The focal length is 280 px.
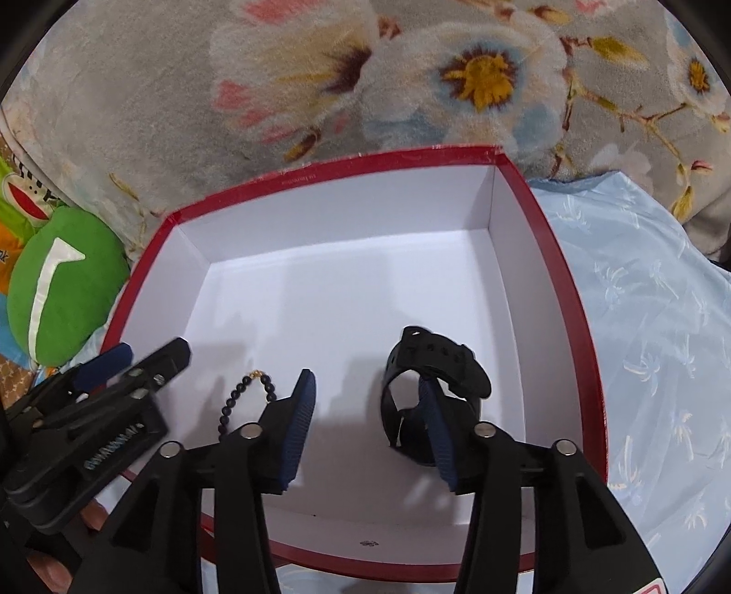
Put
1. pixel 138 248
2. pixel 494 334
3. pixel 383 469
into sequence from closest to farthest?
pixel 383 469, pixel 494 334, pixel 138 248

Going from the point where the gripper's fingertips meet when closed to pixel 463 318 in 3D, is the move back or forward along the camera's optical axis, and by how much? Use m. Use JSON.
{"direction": "forward", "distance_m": 0.078}

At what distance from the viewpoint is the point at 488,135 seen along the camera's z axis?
0.760ft

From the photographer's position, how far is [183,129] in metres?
0.223

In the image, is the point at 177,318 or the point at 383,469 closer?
the point at 383,469

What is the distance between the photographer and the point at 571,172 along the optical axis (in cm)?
25.0

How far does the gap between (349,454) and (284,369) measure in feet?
0.281

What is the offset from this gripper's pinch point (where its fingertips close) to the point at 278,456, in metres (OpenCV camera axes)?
(-0.026, 0.005, -0.061)

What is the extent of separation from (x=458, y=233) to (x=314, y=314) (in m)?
0.149

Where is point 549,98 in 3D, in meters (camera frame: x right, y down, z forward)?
(0.179, -0.205, 0.177)

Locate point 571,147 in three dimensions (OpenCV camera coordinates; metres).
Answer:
(0.236, -0.185, 0.224)

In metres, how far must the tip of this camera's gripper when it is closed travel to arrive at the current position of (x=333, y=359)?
0.087

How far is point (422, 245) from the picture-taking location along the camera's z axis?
249mm

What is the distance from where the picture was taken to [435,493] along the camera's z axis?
0.486 ft

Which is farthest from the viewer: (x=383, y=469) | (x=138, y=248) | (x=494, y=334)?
(x=138, y=248)

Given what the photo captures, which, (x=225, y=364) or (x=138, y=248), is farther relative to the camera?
(x=138, y=248)

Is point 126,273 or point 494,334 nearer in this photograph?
point 494,334

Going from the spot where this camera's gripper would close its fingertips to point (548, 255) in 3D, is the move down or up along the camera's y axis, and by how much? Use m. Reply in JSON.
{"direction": "up", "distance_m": 0.064}

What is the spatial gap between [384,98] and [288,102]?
92mm

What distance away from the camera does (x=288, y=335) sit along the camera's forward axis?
233 mm

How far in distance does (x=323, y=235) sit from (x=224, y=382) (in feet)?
0.541

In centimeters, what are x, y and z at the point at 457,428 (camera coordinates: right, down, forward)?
(2.8, 3.7, 7.9)

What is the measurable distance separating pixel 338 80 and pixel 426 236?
0.566ft

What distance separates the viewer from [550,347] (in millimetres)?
130

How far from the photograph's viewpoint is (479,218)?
0.232m

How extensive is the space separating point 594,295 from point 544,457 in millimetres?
207

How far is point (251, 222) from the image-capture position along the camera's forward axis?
0.251 metres
